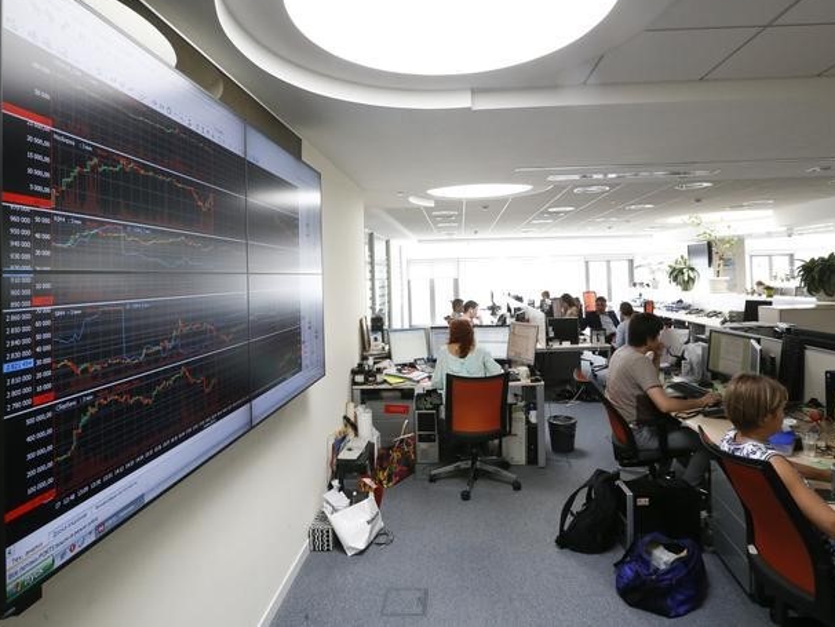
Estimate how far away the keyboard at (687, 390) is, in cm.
345.1
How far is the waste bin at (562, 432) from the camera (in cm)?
444.5
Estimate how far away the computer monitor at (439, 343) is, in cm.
512.1
